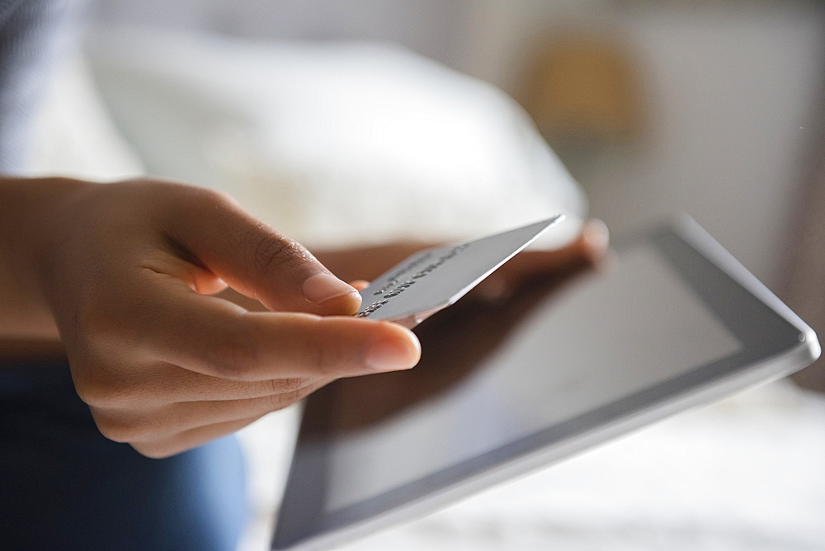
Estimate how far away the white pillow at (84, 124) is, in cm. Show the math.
Edge pixels: (80, 52), (80, 178)
Actual span ~ 19.2 cm
Apparent span = 178 - 52 = 126 px
Focal length ~ 630 px
Depth = focal length * actual span / apparent span = 630 * 19.2 / 126 = 96.0 cm
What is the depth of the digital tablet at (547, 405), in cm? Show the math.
Edge pixels: (271, 542), (815, 332)
Actual span ~ 33.3 cm
Apparent span = sqrt((815 - 271)**2 + (542 - 332)**2) = 583 px
Depth = focal length * actual span / apparent span = 630 * 33.3 / 583 = 36.0 cm
